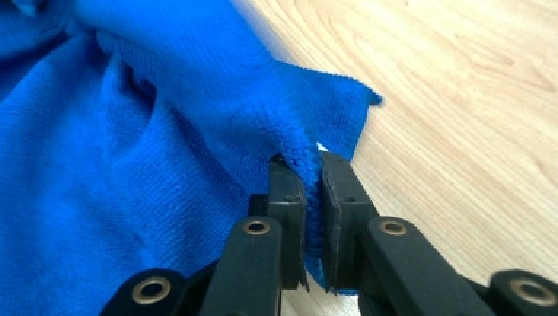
**Can you tell how far pixel (466, 197) is from the camera?**
approximately 14.3 centimeters

**Distance of pixel (555, 219) from the lens?**
approximately 13.7 centimeters

**Q: distance between pixel (70, 125) and pixel (466, 197)?**
approximately 19.2 centimeters

**Q: distance between pixel (378, 76) and pixel (223, 101)?**
approximately 10.9 centimeters

**Estimate the distance from the camera to pixel (127, 222).**
approximately 11.7 centimeters

**How far off is pixel (223, 101) from whoever took this picture?**
approximately 10.4 centimeters

